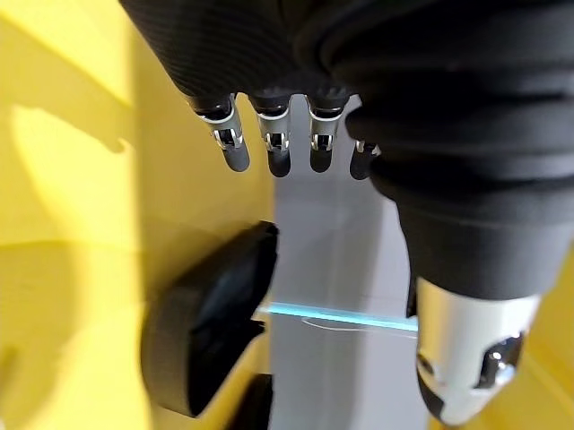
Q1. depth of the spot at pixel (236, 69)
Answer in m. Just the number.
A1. 0.081

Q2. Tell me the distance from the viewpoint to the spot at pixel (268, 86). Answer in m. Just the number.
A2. 0.087

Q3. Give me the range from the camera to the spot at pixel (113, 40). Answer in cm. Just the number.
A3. 17.4

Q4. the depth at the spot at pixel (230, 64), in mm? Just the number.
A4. 80

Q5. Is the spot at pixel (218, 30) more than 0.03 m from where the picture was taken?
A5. Yep

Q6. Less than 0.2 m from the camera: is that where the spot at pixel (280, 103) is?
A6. Yep

